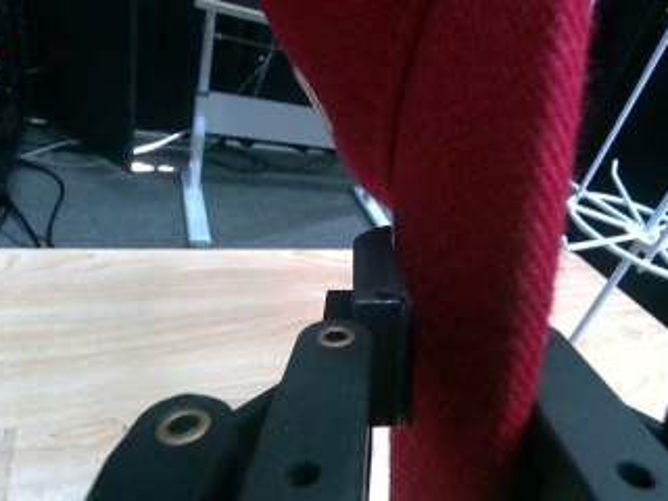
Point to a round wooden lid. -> Not in this picture.
